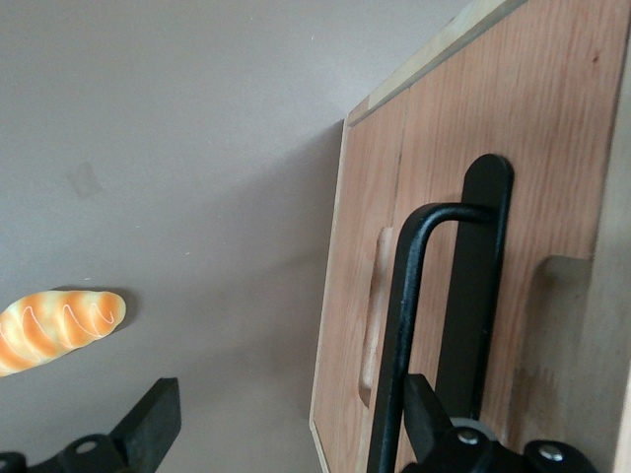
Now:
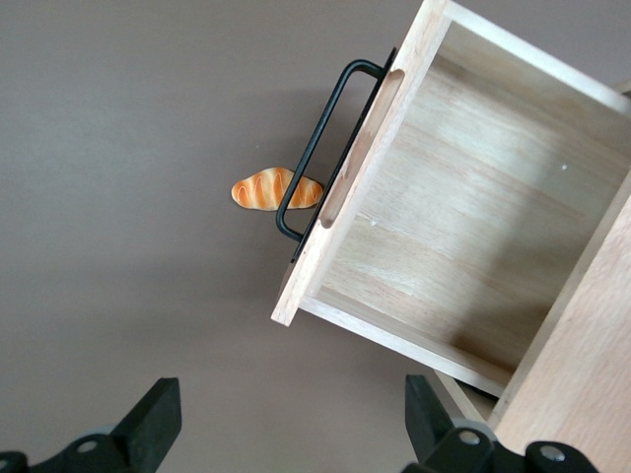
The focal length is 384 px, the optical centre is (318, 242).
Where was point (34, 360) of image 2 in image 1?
out of view
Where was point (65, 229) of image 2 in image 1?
out of view
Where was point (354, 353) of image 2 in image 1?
out of view
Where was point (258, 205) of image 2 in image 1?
[16, 369]
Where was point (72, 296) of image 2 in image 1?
out of view
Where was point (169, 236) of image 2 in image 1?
out of view
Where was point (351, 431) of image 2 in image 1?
out of view
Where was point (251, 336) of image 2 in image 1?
out of view
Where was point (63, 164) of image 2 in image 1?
out of view
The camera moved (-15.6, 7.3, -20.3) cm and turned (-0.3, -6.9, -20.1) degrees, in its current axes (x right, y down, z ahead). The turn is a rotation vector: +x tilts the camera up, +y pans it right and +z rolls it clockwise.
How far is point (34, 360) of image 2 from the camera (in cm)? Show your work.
Match in image 1: out of view, so can't triangulate
Estimated depth ≈ 62.6 cm
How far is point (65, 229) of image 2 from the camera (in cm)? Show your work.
Match in image 1: out of view, so can't triangulate
Estimated depth ≈ 59.6 cm
